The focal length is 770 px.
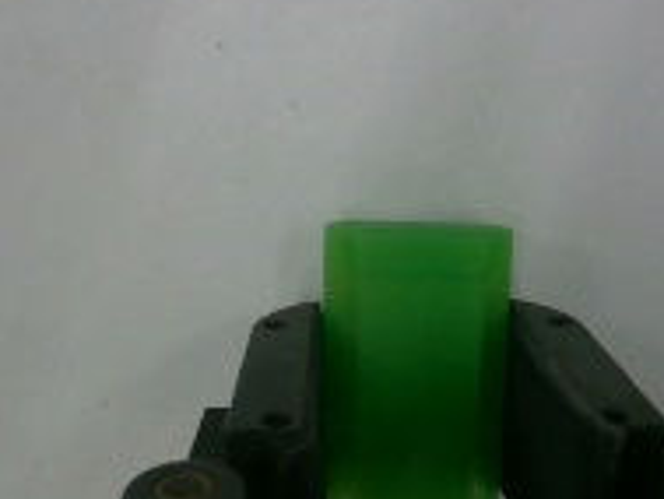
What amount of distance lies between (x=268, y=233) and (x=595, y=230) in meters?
0.048

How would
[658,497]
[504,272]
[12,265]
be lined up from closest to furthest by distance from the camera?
[658,497]
[504,272]
[12,265]

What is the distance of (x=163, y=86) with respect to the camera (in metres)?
0.111

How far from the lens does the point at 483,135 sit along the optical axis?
0.359ft

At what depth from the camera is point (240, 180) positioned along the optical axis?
112 mm

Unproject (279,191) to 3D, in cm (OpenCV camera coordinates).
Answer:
(-0.8, -0.8, 11.2)

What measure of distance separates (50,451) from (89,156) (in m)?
0.046

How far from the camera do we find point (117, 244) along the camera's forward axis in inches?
4.48

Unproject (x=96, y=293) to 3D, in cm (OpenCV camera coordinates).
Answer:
(-3.5, 0.7, 11.5)

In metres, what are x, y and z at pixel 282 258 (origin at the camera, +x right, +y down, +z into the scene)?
(-0.007, 0.001, 0.113)

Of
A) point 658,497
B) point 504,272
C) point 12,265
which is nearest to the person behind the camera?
point 658,497

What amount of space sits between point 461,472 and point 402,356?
0.053ft

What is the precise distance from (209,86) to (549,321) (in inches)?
2.24

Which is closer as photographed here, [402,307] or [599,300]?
[402,307]

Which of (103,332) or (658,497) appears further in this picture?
(103,332)

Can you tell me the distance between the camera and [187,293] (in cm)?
11.4

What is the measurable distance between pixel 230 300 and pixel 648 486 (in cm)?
6.5

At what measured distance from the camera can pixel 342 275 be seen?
8.9 centimetres

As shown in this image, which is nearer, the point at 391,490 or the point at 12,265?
the point at 391,490

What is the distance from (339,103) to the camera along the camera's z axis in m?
0.110

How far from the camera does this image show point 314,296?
111mm

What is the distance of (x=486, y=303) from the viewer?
0.088 m

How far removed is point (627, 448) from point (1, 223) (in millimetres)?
91
